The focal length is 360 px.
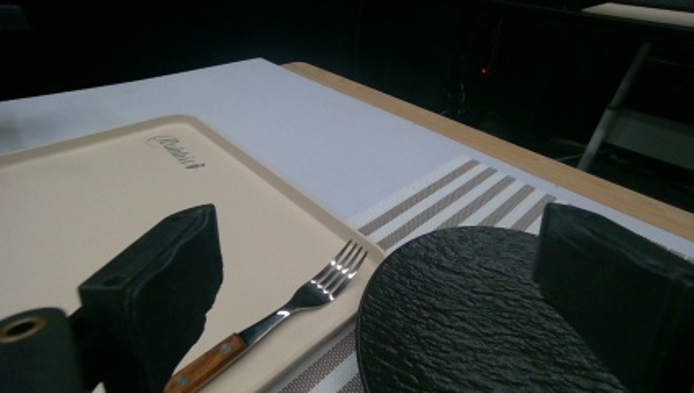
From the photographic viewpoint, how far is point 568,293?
80mm

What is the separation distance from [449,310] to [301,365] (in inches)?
4.04

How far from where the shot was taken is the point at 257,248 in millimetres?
290

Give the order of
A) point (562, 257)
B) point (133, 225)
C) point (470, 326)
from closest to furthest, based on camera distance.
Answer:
point (562, 257) → point (470, 326) → point (133, 225)

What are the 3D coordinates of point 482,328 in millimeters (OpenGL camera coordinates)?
(88, -86, -231)

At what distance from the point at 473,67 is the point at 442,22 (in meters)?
0.328

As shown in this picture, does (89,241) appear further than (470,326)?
Yes

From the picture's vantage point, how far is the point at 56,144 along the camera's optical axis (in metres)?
0.394

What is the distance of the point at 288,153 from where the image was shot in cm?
42.6

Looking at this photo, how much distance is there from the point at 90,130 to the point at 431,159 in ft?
1.428

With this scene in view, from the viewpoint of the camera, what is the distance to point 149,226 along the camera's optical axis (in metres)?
0.305

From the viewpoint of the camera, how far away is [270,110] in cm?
52.9

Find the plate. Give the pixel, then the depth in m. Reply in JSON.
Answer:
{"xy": [483, 311], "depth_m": 0.241}

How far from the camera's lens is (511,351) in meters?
0.218

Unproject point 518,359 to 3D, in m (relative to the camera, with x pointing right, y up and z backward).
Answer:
(0.104, -0.099, -0.214)

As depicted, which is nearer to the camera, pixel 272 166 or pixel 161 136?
pixel 272 166

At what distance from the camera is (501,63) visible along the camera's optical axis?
1.797 meters

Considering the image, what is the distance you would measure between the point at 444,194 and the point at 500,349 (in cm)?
17.6
